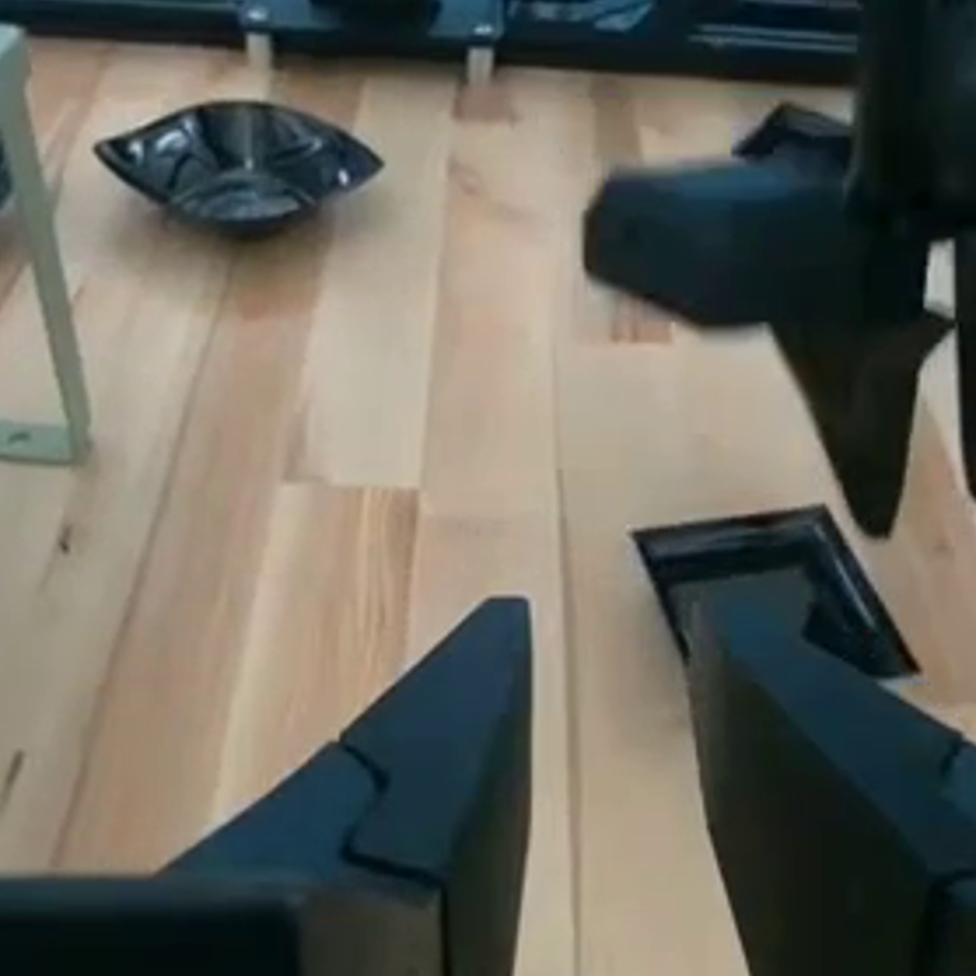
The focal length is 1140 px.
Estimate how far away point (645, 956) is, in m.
0.257
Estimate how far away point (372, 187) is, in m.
0.477
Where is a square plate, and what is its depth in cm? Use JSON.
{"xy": [774, 554], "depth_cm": 33.5}
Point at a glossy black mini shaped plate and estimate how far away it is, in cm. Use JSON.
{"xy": [239, 166], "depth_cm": 45.2}
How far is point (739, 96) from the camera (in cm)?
56.1
